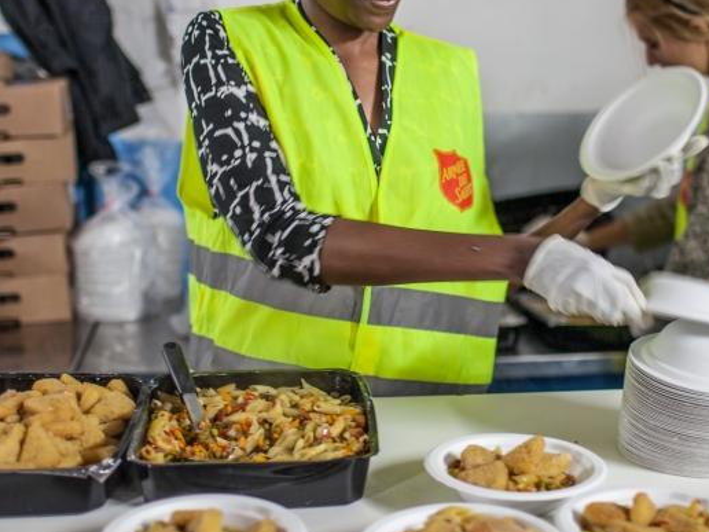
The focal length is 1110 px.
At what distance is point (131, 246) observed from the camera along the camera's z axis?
358cm

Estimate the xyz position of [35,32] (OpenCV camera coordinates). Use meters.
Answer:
(-1.02, -0.74, 3.50)

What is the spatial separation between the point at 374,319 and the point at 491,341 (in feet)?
0.93

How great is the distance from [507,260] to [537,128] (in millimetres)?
2328

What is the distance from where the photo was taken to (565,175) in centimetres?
396

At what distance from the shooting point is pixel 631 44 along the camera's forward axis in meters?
3.96

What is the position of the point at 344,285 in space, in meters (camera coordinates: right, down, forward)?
(-0.02, 0.03, 1.89)

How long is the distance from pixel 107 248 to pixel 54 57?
2.09 feet

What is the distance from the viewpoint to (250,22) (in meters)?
2.05

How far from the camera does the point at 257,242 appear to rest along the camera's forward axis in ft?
5.97

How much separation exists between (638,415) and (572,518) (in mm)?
312

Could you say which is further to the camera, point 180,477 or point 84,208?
point 84,208

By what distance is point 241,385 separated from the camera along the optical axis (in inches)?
72.6

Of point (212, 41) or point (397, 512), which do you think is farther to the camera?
point (212, 41)

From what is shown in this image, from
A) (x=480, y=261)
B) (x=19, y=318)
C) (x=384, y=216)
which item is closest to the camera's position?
(x=480, y=261)

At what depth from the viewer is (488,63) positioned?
394cm

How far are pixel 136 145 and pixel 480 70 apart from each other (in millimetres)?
1242

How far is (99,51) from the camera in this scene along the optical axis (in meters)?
3.56

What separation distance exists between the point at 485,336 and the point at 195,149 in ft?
2.28

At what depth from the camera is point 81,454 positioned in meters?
1.61

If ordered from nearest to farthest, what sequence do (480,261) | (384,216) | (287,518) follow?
(287,518) < (480,261) < (384,216)

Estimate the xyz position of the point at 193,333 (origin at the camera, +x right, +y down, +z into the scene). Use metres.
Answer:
(-0.34, 0.14, 2.34)
